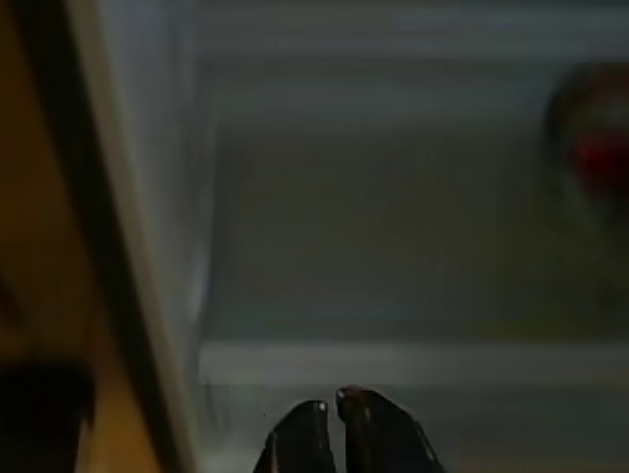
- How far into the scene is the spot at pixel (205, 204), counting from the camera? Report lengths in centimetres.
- 57.1 centimetres
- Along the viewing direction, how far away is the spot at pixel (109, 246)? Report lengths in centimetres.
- 38.7 centimetres
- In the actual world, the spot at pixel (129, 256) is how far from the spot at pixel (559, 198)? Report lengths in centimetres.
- 30.6 centimetres
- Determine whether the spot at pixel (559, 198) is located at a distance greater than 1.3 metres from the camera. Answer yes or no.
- no
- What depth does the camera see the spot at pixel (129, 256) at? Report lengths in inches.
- 15.6 inches
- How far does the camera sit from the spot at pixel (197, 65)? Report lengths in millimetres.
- 537 millimetres
